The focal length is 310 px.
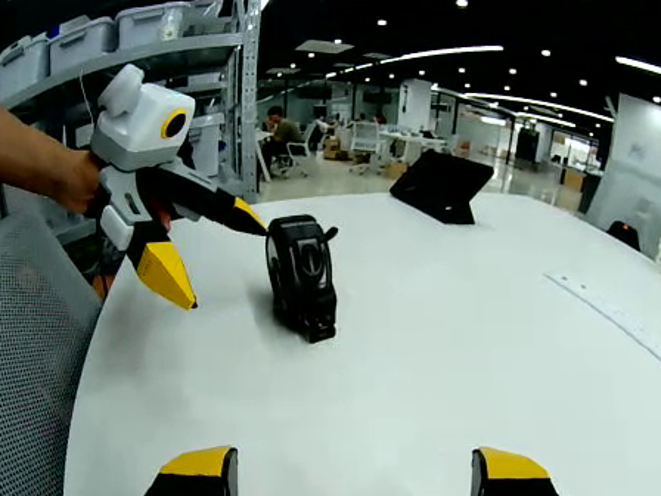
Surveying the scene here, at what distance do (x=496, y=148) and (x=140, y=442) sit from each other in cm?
577.6

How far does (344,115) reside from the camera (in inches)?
219.51

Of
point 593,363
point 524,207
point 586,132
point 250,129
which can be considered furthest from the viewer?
point 586,132

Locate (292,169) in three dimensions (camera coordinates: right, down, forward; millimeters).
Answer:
(-597, -1248, 4792)

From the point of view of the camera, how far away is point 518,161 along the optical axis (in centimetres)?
470.7

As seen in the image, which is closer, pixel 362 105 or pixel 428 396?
pixel 428 396

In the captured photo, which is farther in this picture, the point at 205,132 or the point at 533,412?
the point at 205,132

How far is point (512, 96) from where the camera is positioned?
470.3 cm

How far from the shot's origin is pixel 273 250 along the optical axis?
29.0 centimetres

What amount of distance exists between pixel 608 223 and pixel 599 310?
80.6 centimetres

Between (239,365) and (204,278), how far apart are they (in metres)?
0.166

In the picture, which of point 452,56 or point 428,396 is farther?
point 452,56

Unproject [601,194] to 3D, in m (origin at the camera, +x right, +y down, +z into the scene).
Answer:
(0.968, -0.248, 0.813)

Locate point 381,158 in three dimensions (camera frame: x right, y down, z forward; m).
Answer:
(0.801, -1.474, 4.921)

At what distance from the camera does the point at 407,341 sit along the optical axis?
0.842 feet

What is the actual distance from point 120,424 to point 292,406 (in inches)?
5.34

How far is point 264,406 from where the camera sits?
19.3cm

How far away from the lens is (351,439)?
0.556ft

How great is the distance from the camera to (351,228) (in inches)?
20.01

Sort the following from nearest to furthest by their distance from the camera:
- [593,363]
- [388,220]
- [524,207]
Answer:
[593,363], [388,220], [524,207]

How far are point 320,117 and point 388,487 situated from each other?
604.6cm

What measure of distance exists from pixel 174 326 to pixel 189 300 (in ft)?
0.455

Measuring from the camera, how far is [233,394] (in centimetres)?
20.2
